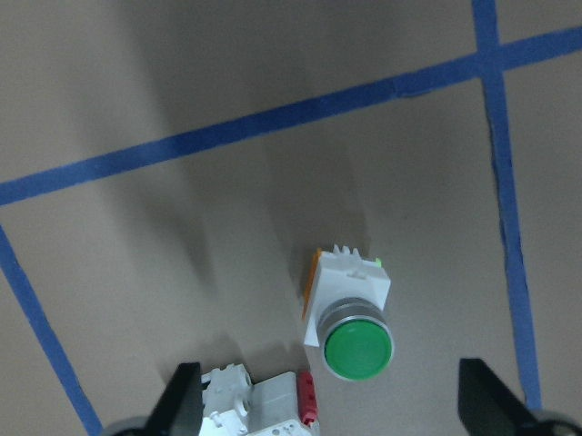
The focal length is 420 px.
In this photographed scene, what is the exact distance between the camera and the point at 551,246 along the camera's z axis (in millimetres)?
207

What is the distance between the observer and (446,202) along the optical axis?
19.9cm

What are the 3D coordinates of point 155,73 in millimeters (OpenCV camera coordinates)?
(-60, -60, 178)

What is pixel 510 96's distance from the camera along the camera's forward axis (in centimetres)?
18.6

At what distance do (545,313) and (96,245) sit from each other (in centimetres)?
22.7

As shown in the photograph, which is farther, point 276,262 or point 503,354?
point 503,354

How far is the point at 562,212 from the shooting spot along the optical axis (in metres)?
0.20

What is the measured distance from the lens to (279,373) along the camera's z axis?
0.22 meters

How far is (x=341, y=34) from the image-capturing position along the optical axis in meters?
0.18

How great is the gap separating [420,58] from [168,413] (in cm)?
16.4

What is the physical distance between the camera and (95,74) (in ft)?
0.58

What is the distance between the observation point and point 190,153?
0.615 feet

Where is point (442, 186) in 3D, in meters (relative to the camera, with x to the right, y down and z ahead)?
(0.068, -0.013, 0.197)

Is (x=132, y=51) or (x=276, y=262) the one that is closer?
(x=132, y=51)

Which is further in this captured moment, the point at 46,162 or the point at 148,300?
the point at 148,300

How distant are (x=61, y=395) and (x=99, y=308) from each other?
58 millimetres

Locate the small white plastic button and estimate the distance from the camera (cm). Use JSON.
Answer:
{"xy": [350, 312], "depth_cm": 14.9}
